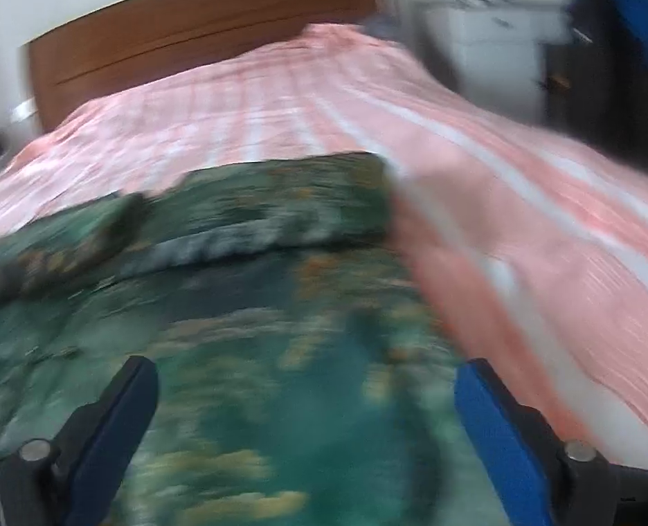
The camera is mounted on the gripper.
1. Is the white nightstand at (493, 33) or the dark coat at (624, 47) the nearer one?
the dark coat
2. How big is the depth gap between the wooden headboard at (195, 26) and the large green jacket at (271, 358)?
1454 mm
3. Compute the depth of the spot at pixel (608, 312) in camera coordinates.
245 mm
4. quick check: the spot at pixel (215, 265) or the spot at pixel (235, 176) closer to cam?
the spot at pixel (215, 265)
